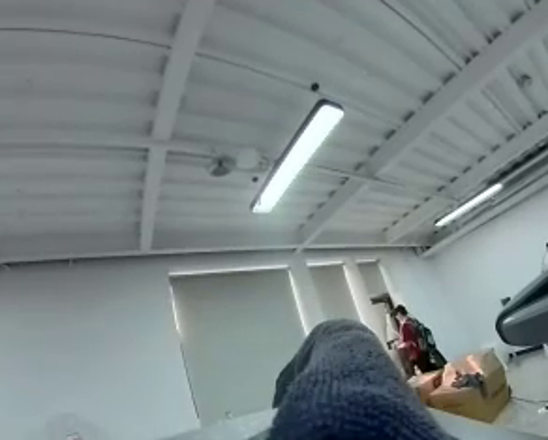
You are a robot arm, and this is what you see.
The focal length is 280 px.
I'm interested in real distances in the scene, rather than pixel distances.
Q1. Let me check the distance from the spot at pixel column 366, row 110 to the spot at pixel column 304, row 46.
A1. About 0.78 metres

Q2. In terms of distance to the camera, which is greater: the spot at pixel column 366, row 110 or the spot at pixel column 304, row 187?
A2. The spot at pixel column 304, row 187

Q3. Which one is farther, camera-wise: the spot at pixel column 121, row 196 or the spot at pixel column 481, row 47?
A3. The spot at pixel column 121, row 196

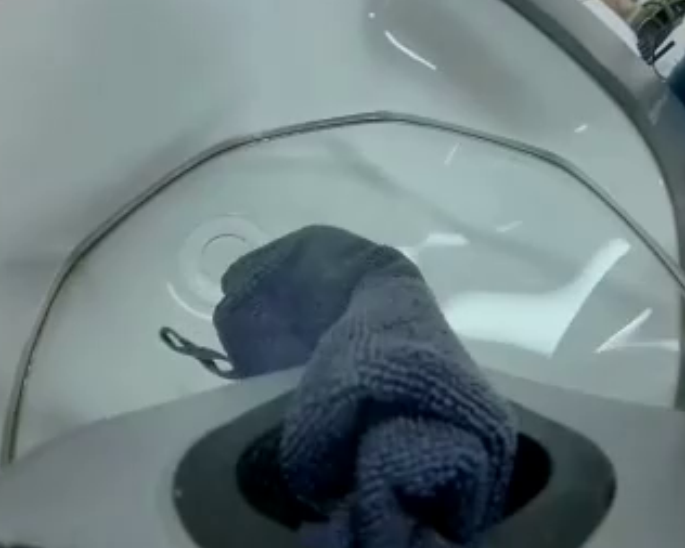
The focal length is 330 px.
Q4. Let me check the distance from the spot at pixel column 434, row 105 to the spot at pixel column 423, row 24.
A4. About 0.06 metres

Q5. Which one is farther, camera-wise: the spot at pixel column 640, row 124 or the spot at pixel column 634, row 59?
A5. The spot at pixel column 634, row 59

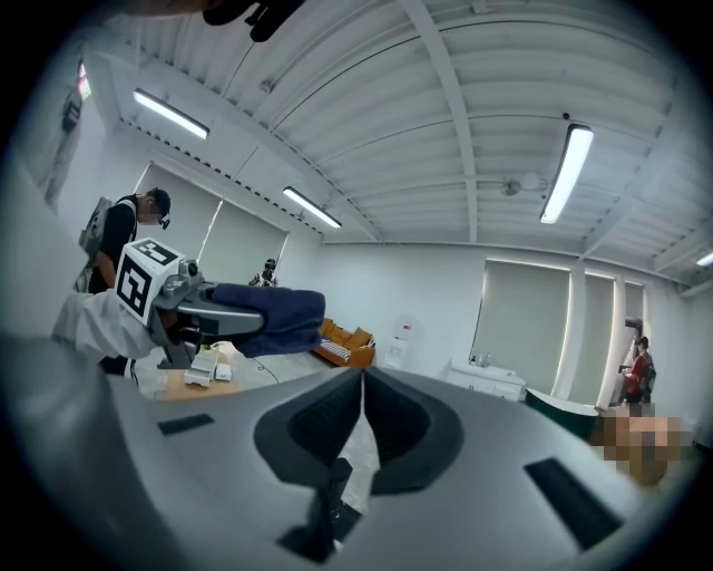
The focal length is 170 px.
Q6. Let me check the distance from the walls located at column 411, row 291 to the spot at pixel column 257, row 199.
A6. About 3.76 metres

